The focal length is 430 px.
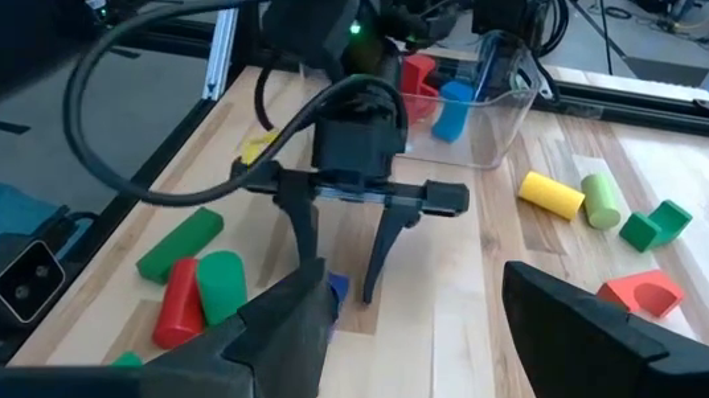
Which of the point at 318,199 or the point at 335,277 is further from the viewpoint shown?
the point at 318,199

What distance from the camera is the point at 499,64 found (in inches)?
22.29

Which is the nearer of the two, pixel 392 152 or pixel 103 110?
pixel 392 152

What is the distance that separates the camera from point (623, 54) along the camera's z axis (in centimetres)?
305.5

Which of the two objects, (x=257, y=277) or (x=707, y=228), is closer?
(x=257, y=277)

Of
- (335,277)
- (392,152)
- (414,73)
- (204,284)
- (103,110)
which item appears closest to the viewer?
(204,284)

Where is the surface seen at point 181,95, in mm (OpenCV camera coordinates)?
(-850, -511, 2191)

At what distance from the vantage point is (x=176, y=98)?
7.097 feet

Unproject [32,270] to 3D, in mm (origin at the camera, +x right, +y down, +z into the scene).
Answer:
(-211, 47, 295)

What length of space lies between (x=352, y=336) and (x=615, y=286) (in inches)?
8.40

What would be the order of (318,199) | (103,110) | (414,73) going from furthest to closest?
(103,110) → (414,73) → (318,199)

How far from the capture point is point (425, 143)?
469 millimetres

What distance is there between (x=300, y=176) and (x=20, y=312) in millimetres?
200

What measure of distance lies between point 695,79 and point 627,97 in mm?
2993

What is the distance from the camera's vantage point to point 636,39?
3367 mm

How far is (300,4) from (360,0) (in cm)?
4.1

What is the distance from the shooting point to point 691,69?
2956 millimetres

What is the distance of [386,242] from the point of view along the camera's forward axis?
327 mm

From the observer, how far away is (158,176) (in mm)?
434

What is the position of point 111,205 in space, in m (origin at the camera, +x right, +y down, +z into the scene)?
(-0.216, 0.006, 0.397)

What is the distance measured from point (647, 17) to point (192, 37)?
4577 millimetres

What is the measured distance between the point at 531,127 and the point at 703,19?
4509 millimetres

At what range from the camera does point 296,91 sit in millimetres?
588
